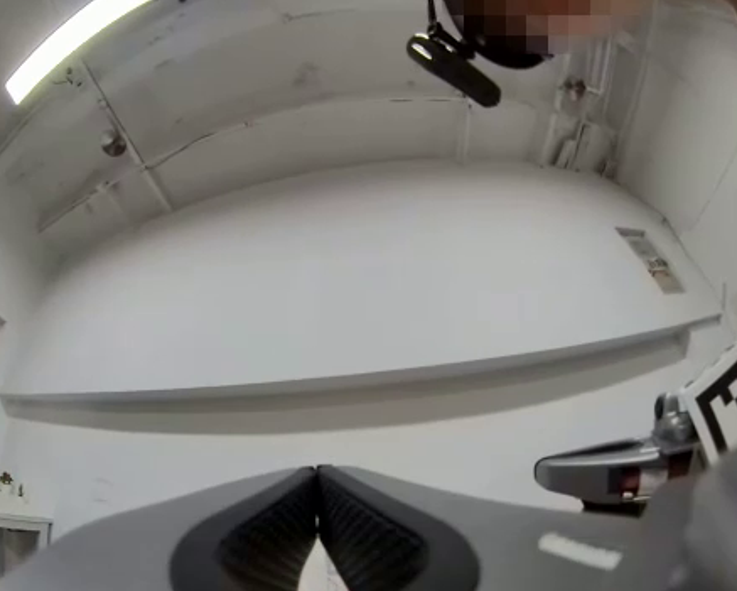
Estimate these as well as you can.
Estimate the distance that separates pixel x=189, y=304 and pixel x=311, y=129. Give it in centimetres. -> ~137.7 cm
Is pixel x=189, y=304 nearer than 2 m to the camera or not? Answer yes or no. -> Yes
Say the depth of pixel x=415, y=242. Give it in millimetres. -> The camera is 1233 mm from pixel x=415, y=242.
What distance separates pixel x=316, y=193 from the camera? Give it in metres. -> I'd say 1.587 m.
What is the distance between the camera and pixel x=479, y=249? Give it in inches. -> About 47.4 in from the camera.
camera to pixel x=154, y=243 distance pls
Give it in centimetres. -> About 141.0 cm from the camera.
